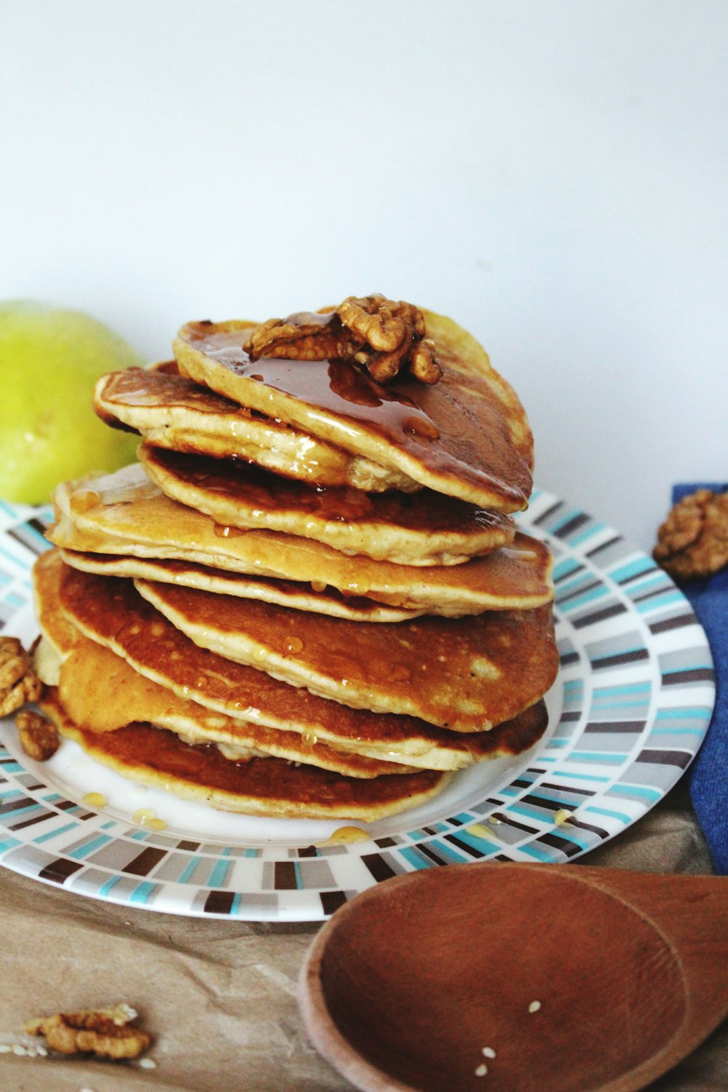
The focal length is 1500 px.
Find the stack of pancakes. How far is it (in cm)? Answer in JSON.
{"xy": [301, 576], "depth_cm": 32.9}
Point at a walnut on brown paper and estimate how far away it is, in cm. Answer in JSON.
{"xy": [93, 1032], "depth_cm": 28.3}
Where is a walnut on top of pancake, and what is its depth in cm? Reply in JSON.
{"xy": [355, 338], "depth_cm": 34.9}
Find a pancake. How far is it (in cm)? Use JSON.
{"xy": [286, 556], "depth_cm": 33.1}
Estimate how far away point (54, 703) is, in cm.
37.2
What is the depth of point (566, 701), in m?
0.396
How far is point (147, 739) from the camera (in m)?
0.359
